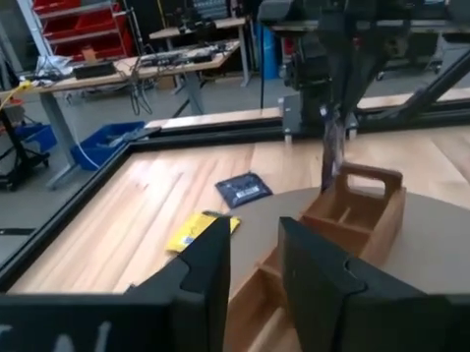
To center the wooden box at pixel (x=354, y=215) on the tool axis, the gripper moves 130 mm to the right and 104 mm down.
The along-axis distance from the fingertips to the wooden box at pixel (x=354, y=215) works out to 221 mm.
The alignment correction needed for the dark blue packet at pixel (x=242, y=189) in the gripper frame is 10 mm to the right and 113 mm down.
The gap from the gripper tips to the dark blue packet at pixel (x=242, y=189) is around 340 mm.
